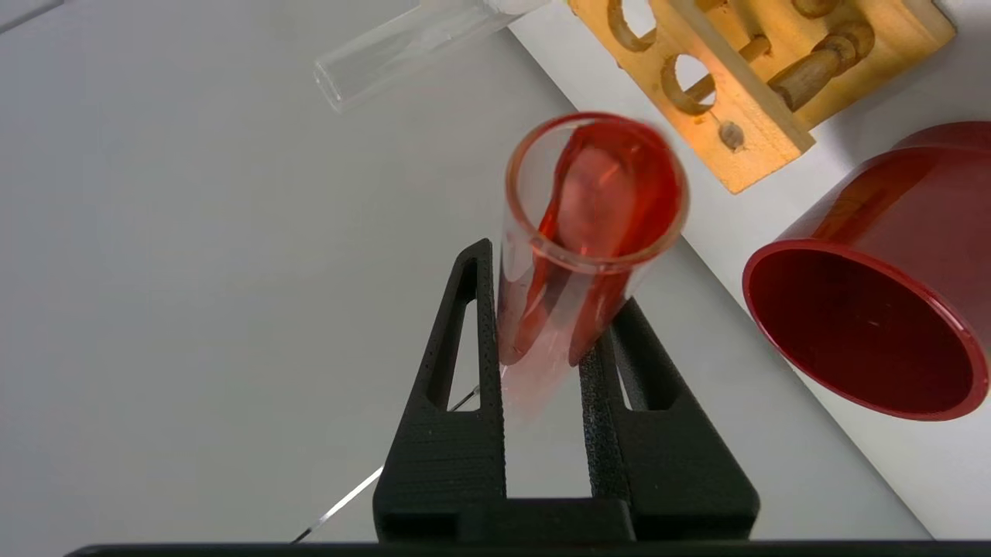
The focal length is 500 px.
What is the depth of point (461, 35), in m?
0.163
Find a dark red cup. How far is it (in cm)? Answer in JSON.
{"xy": [869, 283], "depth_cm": 22.3}
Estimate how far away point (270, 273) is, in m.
0.349
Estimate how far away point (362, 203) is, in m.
0.365
